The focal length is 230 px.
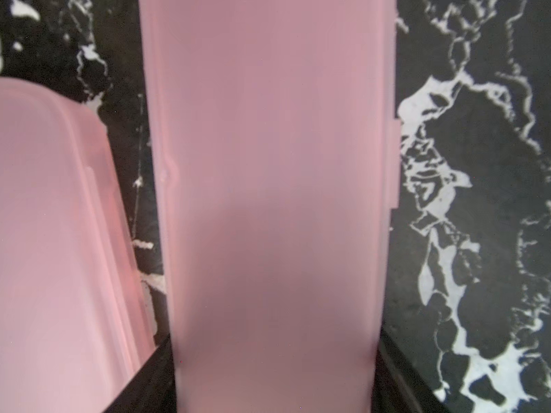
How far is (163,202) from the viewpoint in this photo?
3.57 inches

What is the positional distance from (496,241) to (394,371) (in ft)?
0.23

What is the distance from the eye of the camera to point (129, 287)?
0.321ft

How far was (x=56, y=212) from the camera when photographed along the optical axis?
0.296ft

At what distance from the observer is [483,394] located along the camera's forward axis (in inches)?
4.19

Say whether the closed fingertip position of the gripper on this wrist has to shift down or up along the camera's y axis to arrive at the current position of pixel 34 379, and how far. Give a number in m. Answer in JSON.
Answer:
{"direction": "down", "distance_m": 0.021}

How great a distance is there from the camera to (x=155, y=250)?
9.9 centimetres

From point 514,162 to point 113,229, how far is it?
0.17 metres

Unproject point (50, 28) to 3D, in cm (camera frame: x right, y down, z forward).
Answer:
(-9.0, -6.7, 9.1)

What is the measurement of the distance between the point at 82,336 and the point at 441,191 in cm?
16.3

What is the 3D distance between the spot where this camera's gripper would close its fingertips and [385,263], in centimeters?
5.7

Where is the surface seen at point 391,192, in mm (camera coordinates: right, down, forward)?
(47, -5, 95)

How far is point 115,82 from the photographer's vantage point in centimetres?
9.3

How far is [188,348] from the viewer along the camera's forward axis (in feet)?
0.28

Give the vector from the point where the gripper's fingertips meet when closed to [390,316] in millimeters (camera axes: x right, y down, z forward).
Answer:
(53, -6, 9)

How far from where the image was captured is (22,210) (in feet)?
0.29

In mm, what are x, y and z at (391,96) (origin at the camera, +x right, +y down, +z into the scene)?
(45, -40, 91)

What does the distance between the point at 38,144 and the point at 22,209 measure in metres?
0.03

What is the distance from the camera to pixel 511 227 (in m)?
0.10

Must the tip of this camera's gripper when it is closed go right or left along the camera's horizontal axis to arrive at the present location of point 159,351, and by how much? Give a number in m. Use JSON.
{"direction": "left", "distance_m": 0.038}

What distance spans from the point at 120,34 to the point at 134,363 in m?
0.13
